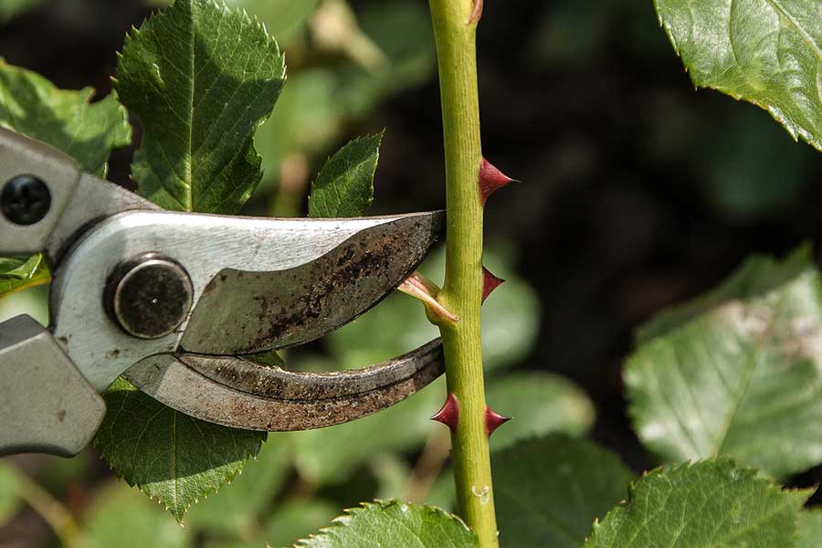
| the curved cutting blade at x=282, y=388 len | 5.6 centimeters |
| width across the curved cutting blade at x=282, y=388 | 1.1 centimeters |
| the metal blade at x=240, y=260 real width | 2.4 centimeters |
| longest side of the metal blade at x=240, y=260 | 6.8 centimeters |
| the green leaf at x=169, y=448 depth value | 26.3 centimeters |
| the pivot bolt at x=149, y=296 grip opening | 1.5 centimeters |
